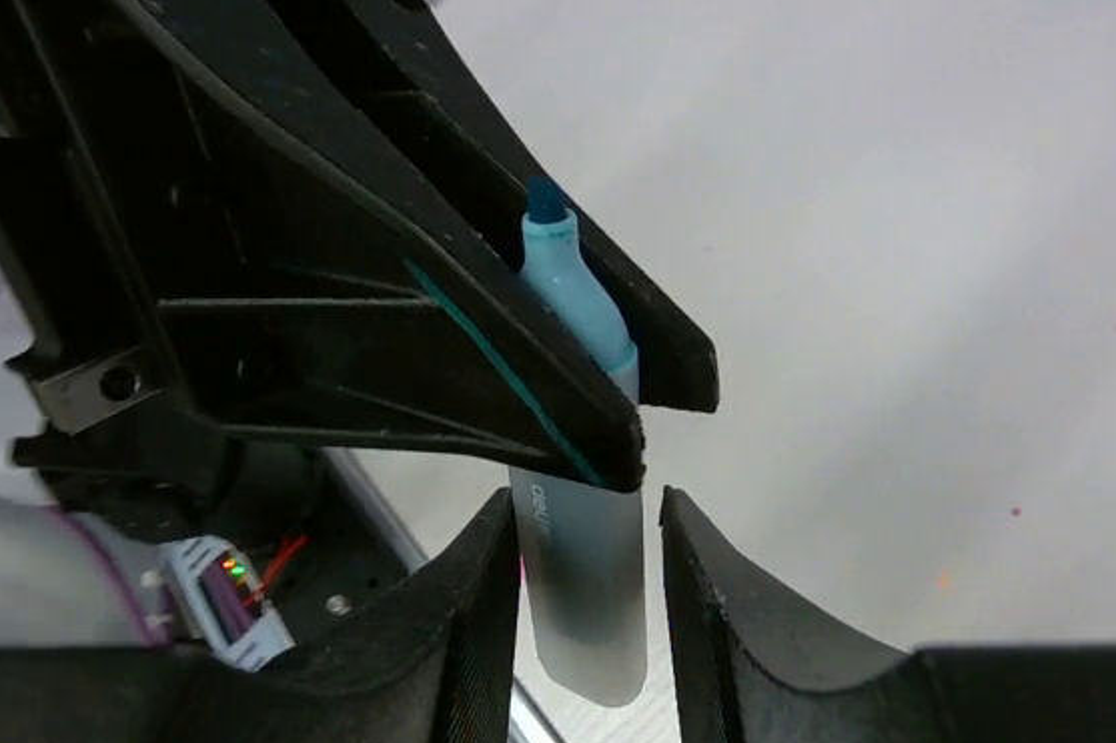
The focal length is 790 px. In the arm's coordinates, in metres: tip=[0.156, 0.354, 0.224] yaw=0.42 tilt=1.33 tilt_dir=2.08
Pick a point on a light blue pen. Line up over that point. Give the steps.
Light blue pen: at (580, 531)
Spot straight below the gripper: (590, 511)
Error right in the image ≈ 0.009 m
Error up in the image ≈ -0.012 m
Image right, in the arm's axes = (cos(yaw), sin(yaw)) = (cos(0.42), sin(0.42)) = (0.913, 0.408)
Image up, in the arm's axes = (-sin(yaw), cos(yaw)) = (-0.408, 0.913)
Move = error right · image right + error up · image up = 0.009 · (0.913, 0.408) + (-0.012) · (-0.408, 0.913) = (0.013, -0.007) m
Goal = tip + move = (0.156, 0.354) + (0.013, -0.007) = (0.169, 0.347) m
Distance to move = √(0.013² + (-0.007)²) = 0.015 m
Lined up before the move (within 0.02 m)? 0.015 < 0.02, so yes
